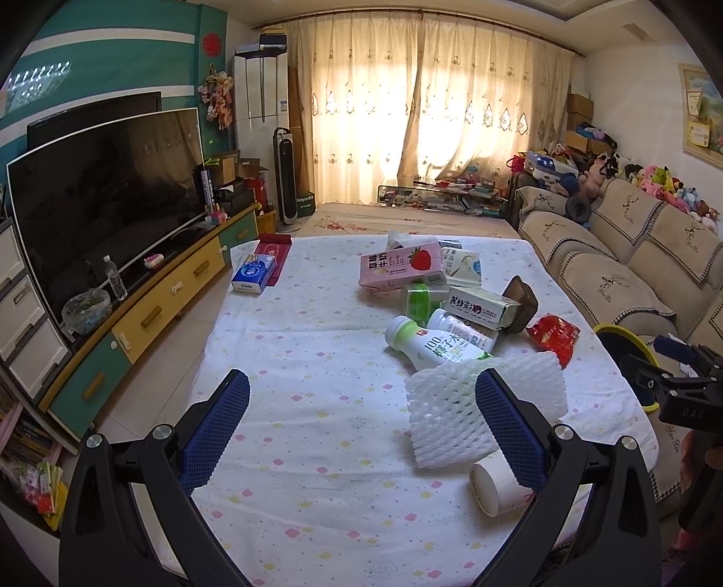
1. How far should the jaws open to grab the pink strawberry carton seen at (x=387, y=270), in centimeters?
5.7
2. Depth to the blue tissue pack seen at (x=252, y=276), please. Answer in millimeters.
431
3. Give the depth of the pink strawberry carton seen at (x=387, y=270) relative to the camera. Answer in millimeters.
402
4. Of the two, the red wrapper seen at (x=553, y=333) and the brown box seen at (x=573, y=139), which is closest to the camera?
red wrapper
